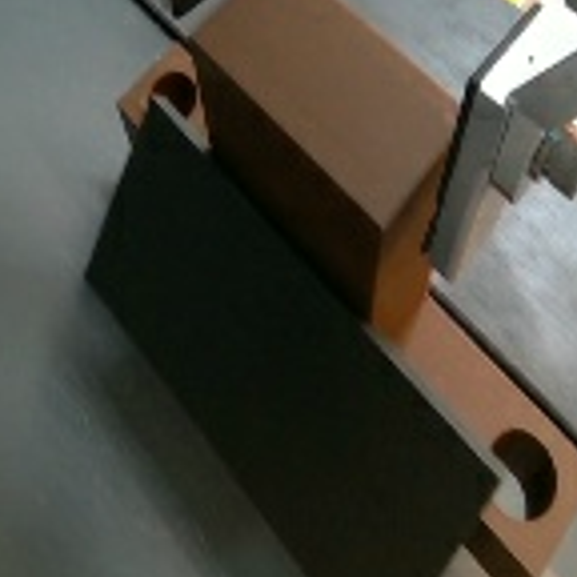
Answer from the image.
* **nearest to cam (point (342, 222)|point (26, 322)):** Point (342, 222).
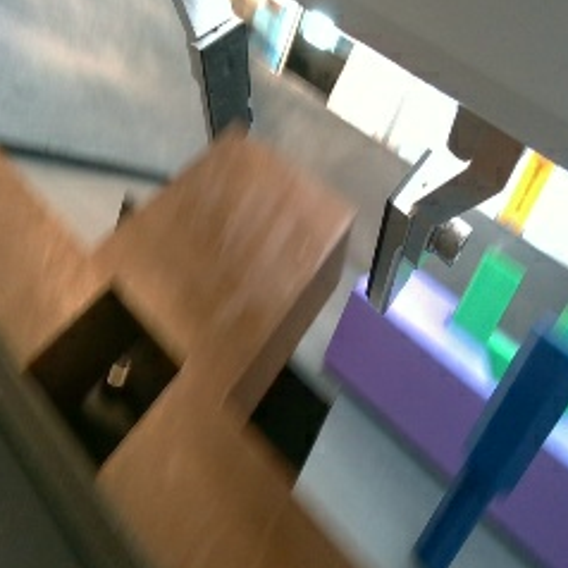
* **nearest to cam (point (531, 452)|point (516, 531)):** Point (531, 452).
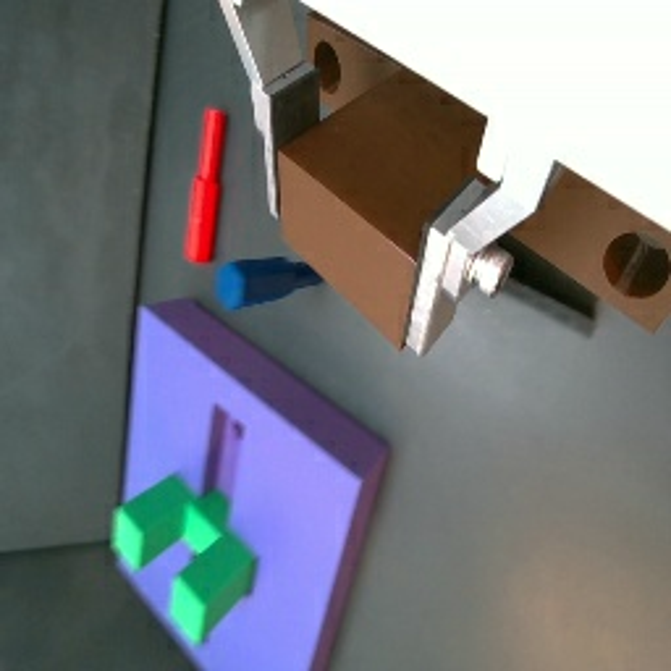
* **nearest to cam (point (216, 169)|point (386, 302)):** Point (386, 302).
